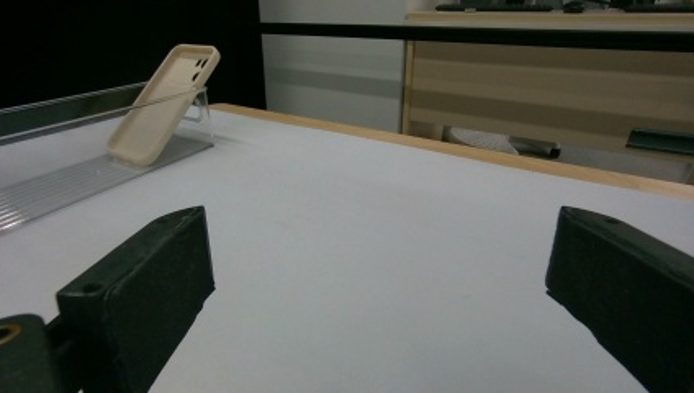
Next: the surface at (585, 331) or the surface at (455, 40), which is closer to the camera?
=> The surface at (585, 331), I think.
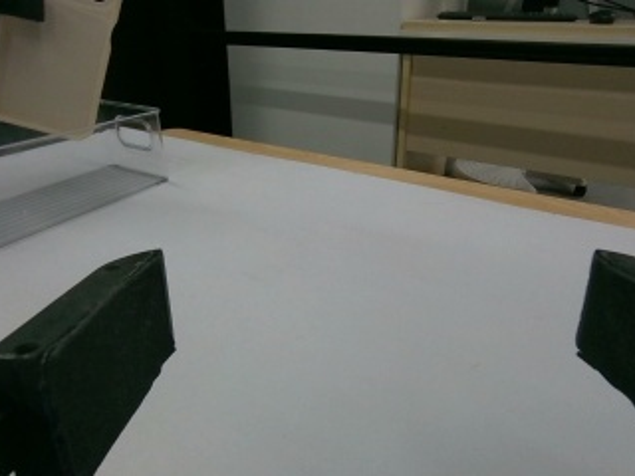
Next: the surface at (378, 76) or the surface at (223, 298), which is closer to the camera?
=> The surface at (223, 298), I think.
